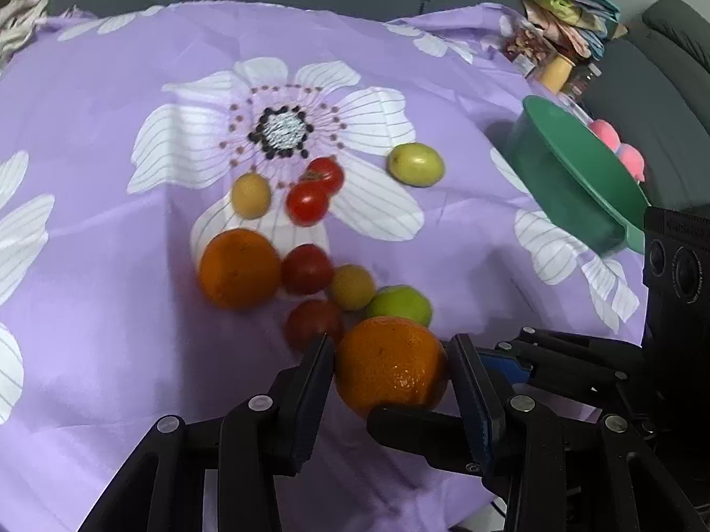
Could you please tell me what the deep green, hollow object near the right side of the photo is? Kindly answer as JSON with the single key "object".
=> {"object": "basin"}
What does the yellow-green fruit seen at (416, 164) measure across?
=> 0.046 metres
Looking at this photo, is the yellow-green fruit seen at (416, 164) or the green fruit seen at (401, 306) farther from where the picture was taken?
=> The yellow-green fruit
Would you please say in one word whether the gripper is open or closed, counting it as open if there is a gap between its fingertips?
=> Open
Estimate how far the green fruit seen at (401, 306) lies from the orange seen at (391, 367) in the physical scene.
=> 0.059 metres
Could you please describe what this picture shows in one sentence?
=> A black gripper is around an orange, with more small red, yellow, green and orange fruits lying on a purple cloth with white flowers, and a green basin off to the side.
